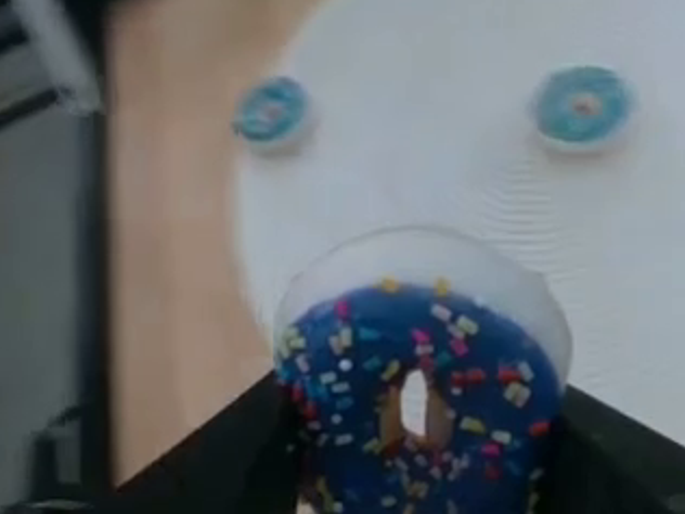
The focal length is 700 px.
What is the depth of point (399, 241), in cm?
9.7
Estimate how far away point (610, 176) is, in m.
0.359
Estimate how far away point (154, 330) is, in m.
0.439
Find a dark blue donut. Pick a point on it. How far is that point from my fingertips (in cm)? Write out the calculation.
Where the fingertips would meet: pixel (410, 417), depth ≈ 10.9 cm
Dark blue donut: pixel (425, 504), depth ≈ 10.0 cm
Ahead = object depth − fingertip depth = 10.0 − 10.9 = -0.9 cm
Right of the fingertips ≈ 0.1 cm
Down from the fingertips ≈ 1.1 cm
Total distance = √(ahead² + right² + down²) = √((-0.9)² + 0.1² + 1.1²) = 1.4 cm
